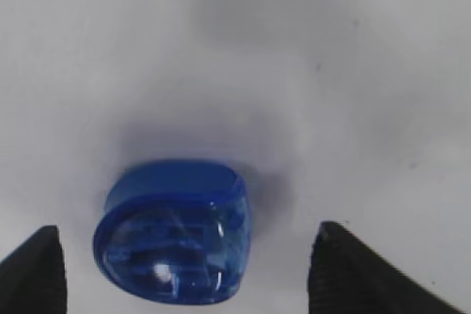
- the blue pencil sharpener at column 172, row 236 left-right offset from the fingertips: left by 3mm
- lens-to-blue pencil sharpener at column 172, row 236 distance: 122mm
